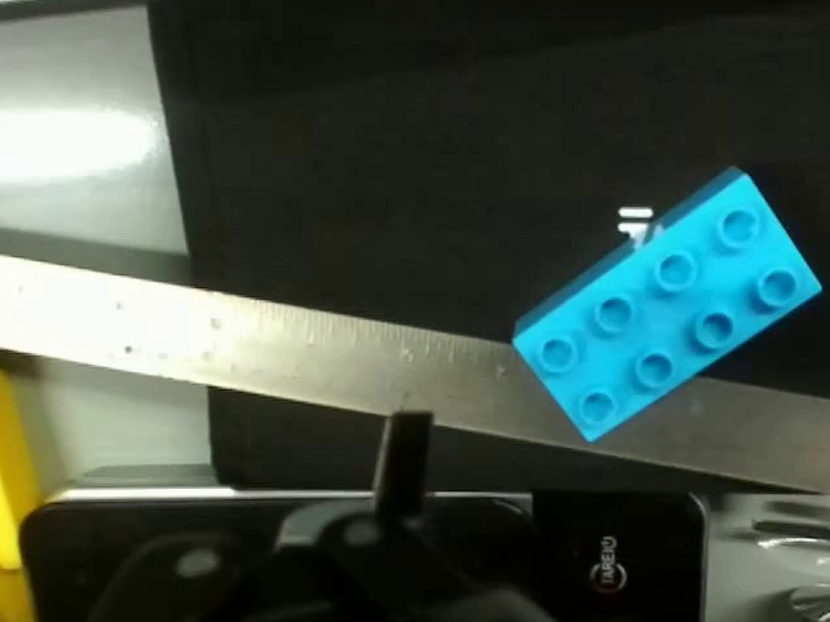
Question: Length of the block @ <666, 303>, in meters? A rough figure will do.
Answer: I'd say 0.07 meters.

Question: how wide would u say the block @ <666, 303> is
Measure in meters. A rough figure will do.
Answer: Best guess: 0.04 meters.

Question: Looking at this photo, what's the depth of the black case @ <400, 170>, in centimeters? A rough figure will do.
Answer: Around 24 centimeters.

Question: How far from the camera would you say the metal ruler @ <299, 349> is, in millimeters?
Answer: The depth is 246 millimeters.

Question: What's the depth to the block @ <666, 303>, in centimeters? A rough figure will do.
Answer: Maybe 23 centimeters.

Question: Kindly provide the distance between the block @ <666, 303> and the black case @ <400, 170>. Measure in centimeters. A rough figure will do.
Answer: Roughly 7 centimeters in a straight line.

